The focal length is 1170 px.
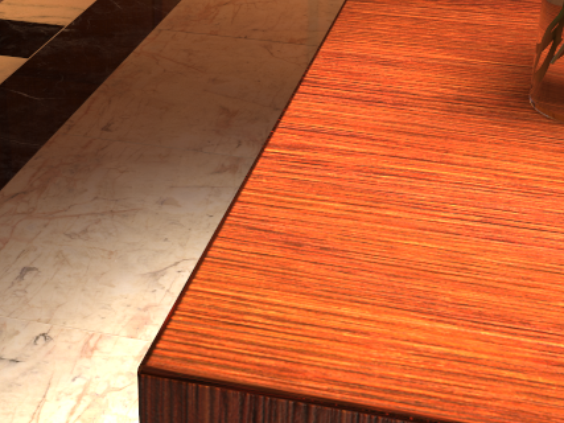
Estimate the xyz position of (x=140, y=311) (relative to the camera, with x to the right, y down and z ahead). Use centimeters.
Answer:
(-23, 16, 191)

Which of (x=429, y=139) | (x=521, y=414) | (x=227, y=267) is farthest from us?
(x=429, y=139)

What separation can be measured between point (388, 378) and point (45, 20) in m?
2.37

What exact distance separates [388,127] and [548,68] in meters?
0.19

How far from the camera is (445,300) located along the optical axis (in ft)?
3.28

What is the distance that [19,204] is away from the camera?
2206 mm

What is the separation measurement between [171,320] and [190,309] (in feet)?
0.07

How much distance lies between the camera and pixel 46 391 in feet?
5.65

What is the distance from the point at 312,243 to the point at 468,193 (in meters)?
0.19

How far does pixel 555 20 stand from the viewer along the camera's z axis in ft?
4.17

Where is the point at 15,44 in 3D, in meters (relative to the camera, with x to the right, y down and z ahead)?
(-0.67, -0.42, 2.92)

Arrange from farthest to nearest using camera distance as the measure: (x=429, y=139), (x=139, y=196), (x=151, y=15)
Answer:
(x=151, y=15) → (x=139, y=196) → (x=429, y=139)

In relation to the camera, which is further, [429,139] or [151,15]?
[151,15]

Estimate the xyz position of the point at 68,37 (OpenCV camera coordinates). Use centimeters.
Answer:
(-55, -45, 297)

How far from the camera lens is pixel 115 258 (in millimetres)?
2048

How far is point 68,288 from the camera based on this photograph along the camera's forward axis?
1.96m

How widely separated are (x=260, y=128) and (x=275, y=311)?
1.57m

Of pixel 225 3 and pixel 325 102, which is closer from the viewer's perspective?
pixel 325 102

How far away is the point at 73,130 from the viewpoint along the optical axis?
2493 mm

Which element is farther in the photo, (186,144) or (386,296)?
(186,144)

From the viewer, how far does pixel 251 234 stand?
108 centimetres

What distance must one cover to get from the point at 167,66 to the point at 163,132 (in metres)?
0.37

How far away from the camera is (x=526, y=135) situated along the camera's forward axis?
1285 mm
